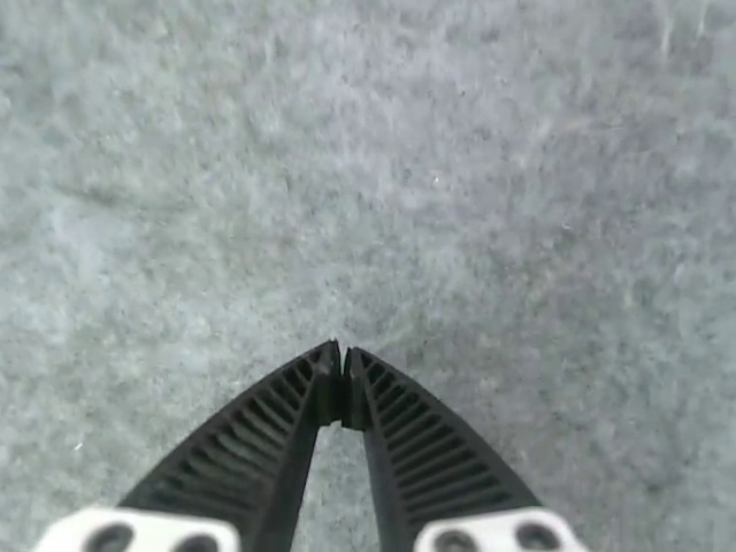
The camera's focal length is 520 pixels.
point (x=17, y=322) range from camera (cm): 13.8
point (x=304, y=435) vs point (x=102, y=450) farther: point (x=102, y=450)
point (x=204, y=367) to point (x=434, y=462) dist (cm): 7.2
distance from camera to point (x=190, y=476) (cm): 8.7
camera-to-point (x=204, y=367) distance (cm): 13.6
point (x=434, y=462) or point (x=293, y=253) in front: point (x=434, y=462)
est. distance point (x=17, y=322) to point (x=190, y=476) (cm): 8.6
real distance point (x=102, y=450) to point (x=293, y=253) (cm): 7.1
